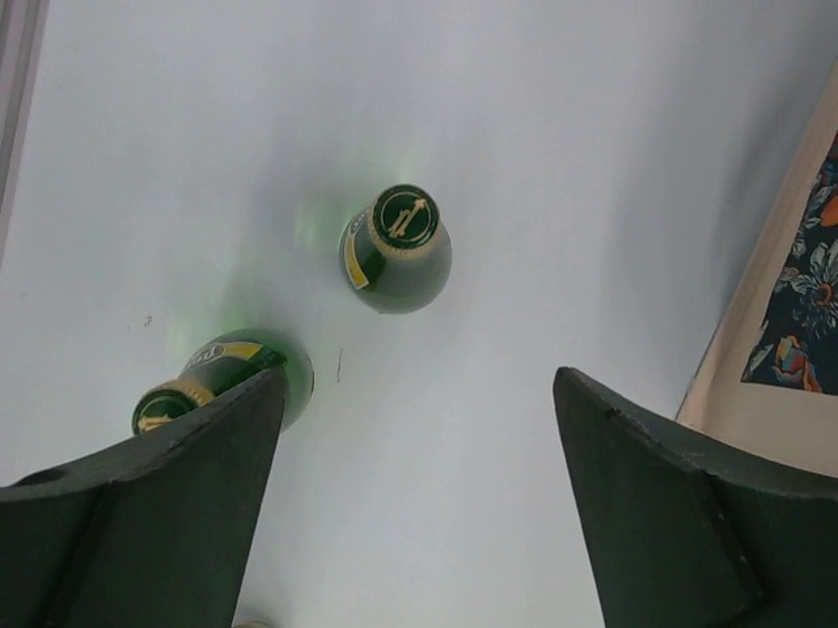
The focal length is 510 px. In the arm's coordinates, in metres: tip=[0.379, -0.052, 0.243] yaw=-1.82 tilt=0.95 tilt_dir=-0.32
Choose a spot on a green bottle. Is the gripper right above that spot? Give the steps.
Green bottle: at (397, 242)
Spot straight below the gripper: (393, 362)
Offset right in the picture ≈ -0.004 m
Offset up in the picture ≈ 0.048 m
Picture right, in the arm's axes = (cos(yaw), sin(yaw)) = (cos(-1.82), sin(-1.82)) = (-0.247, -0.969)
Picture up, in the arm's axes = (-sin(yaw), cos(yaw)) = (0.969, -0.247)
Move = offset right × picture right + offset up × picture up = -0.004 × (-0.247, -0.969) + 0.048 × (0.969, -0.247) = (0.048, -0.008) m
Target = tip + move = (0.379, -0.052) + (0.048, -0.008) = (0.427, -0.060) m
Distance to move = √(0.048² + (-0.008)²) = 0.049 m
Lined up (within 0.02 m)? 0.049 ≥ 0.02, so no
